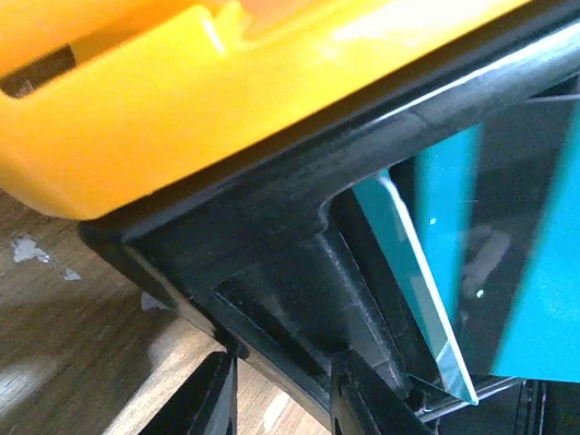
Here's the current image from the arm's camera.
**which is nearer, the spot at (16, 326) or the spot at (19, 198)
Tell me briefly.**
The spot at (19, 198), it seems.

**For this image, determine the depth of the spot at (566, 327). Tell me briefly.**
8.6 cm, roughly.

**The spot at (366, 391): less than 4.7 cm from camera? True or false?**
false

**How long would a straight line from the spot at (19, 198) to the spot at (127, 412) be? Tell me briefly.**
Best guess: 6.7 cm.

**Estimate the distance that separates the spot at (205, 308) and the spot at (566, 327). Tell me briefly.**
Just about 7.2 cm.

